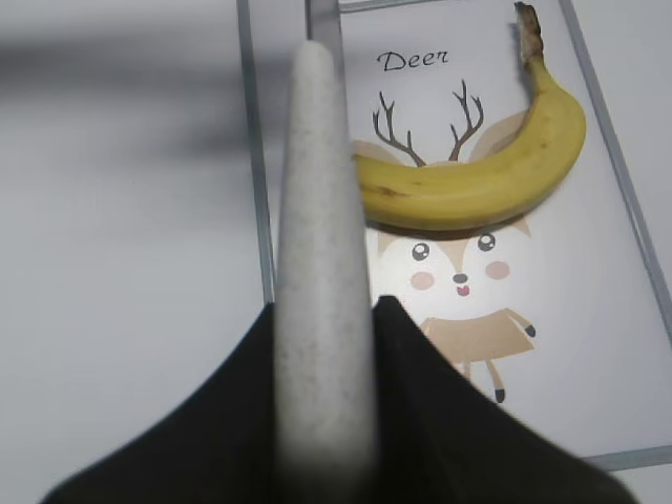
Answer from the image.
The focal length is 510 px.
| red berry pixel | Red berry not found |
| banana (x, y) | (473, 177) |
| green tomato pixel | No green tomato visible |
